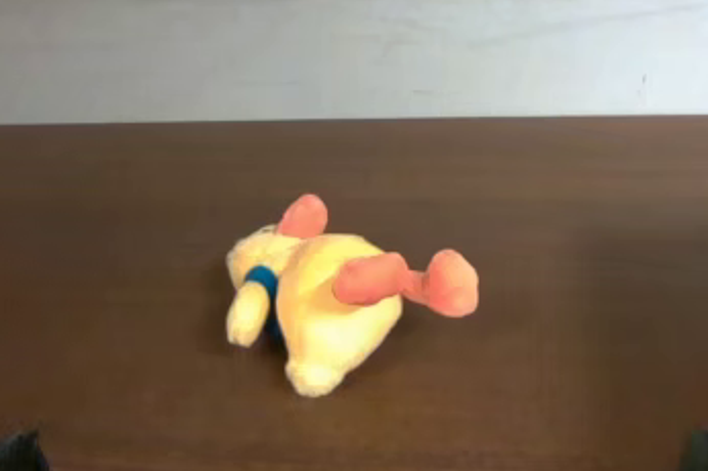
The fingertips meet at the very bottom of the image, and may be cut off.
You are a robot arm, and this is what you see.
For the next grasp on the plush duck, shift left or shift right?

left

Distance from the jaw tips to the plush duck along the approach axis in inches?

8

